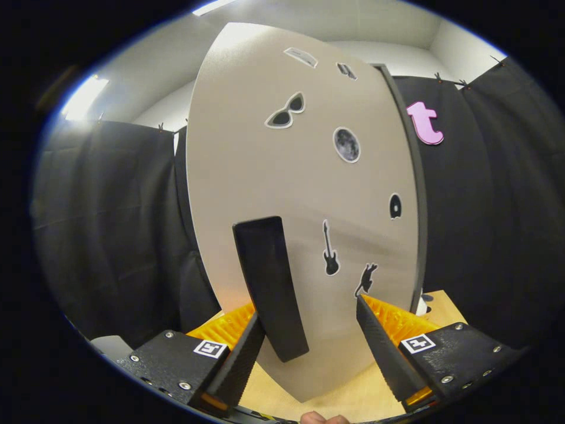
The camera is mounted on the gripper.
The scene depth at the spot at pixel (429, 282) is 67.0 centimetres.
Between the spot at pixel (437, 249) and the spot at pixel (196, 305), the nearer to the camera turns out to be the spot at pixel (437, 249).
The spot at pixel (437, 249) and the spot at pixel (429, 282) are 19.8 centimetres apart.
The spot at pixel (451, 115) sits 56.5 centimetres from the camera.
The spot at pixel (468, 277) has a depth from the camera of 55.9 centimetres.
The spot at pixel (468, 277) and the spot at pixel (451, 115) are 97.4 centimetres apart.
The distance from the camera to the spot at pixel (212, 298) is 105.1 centimetres.
The spot at pixel (179, 319) sits 87.1 centimetres from the camera.
